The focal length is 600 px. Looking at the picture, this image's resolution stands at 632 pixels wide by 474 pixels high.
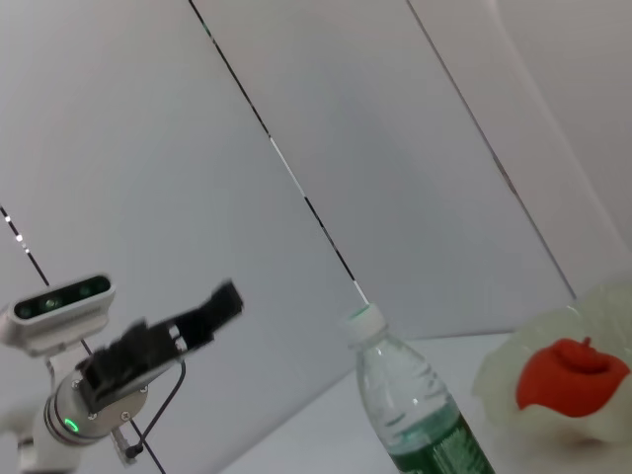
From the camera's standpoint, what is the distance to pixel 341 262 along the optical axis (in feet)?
3.362

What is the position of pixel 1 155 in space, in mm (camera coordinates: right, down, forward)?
(-454, -117, 853)

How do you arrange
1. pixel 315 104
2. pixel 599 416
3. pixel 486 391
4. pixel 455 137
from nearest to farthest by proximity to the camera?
1. pixel 599 416
2. pixel 486 391
3. pixel 455 137
4. pixel 315 104

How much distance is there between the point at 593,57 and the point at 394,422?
0.348m

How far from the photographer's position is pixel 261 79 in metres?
0.964

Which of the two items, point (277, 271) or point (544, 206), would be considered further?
point (277, 271)

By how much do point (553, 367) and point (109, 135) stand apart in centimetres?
71.9

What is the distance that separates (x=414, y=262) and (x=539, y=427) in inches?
17.32

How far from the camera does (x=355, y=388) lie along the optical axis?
89.9cm

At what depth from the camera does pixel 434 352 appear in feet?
2.789

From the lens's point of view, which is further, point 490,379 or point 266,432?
point 266,432

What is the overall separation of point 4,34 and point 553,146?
30.34 inches

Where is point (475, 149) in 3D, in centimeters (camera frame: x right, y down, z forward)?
(17.1, -9.9, 67.0)

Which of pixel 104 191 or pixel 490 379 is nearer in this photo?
pixel 490 379

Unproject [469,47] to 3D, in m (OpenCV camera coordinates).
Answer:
(0.149, -0.194, 0.613)

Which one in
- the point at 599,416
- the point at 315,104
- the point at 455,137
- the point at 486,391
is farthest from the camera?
the point at 315,104

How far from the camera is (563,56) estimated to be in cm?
53.4

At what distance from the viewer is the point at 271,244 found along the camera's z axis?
98.5 centimetres

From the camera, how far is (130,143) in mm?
921

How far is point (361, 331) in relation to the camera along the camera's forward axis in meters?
0.423

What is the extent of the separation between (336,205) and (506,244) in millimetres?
331

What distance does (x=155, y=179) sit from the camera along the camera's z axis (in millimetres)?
928

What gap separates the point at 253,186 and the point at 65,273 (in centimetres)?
31.3
